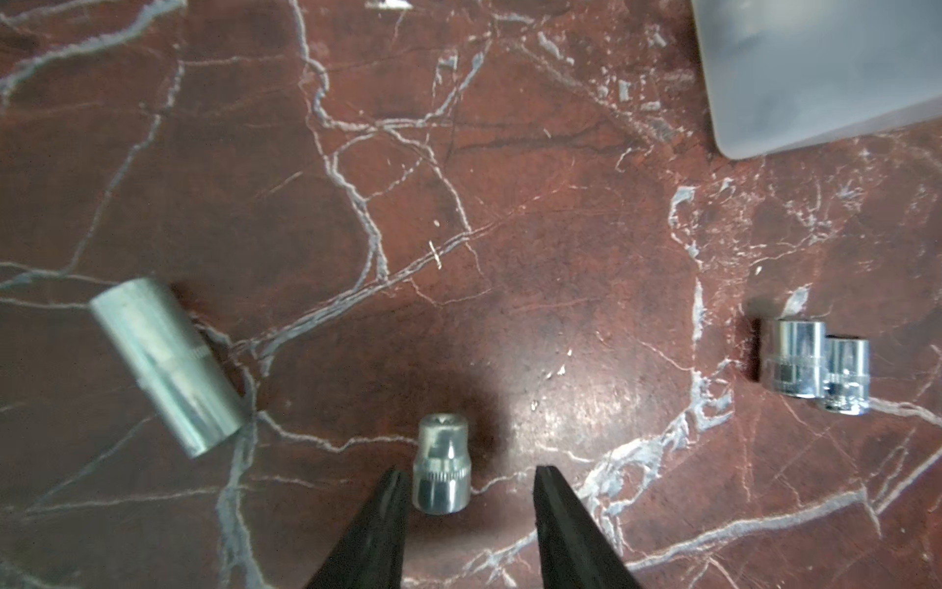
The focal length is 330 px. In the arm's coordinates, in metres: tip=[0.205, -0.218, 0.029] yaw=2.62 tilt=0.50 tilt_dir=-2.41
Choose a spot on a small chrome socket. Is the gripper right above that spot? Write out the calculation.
Small chrome socket: pixel (440, 464)
Where the gripper would land: (467, 470)
Gap right in the picture: about -0.008 m
Gap up in the picture: about 0.002 m
Picture right, in the arm's axes = (cos(yaw), sin(yaw)) = (cos(2.62), sin(2.62)) = (-0.867, 0.498)
Picture up, in the arm's axes = (-sin(yaw), cos(yaw)) = (-0.498, -0.867)
Move = gap right * picture right + gap up * picture up = -0.008 * (-0.867, 0.498) + 0.002 * (-0.498, -0.867) = (0.006, -0.006) m
Target = tip + move = (0.205, -0.218) + (0.006, -0.006) = (0.211, -0.224) m
Distance to move = sqrt(0.006^2 + (-0.006)^2) = 0.008 m
Lined up (within 0.02 m)? 0.008 < 0.02, so yes
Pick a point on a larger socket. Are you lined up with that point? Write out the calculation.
Larger socket: pixel (166, 364)
Where the gripper would land: (467, 470)
Gap right in the picture: about -0.083 m
Gap up in the picture: about 0.032 m
Picture right, in the arm's axes = (cos(yaw), sin(yaw)) = (cos(2.62), sin(2.62)) = (-0.867, 0.498)
Picture up, in the arm's axes = (-sin(yaw), cos(yaw)) = (-0.498, -0.867)
Move = gap right * picture right + gap up * picture up = -0.083 * (-0.867, 0.498) + 0.032 * (-0.498, -0.867) = (0.056, -0.069) m
Target = tip + move = (0.205, -0.218) + (0.056, -0.069) = (0.261, -0.287) m
Distance to move = sqrt(0.056^2 + (-0.069)^2) = 0.089 m
Lined up (within 0.02 m)? 0.089 >= 0.02, so no
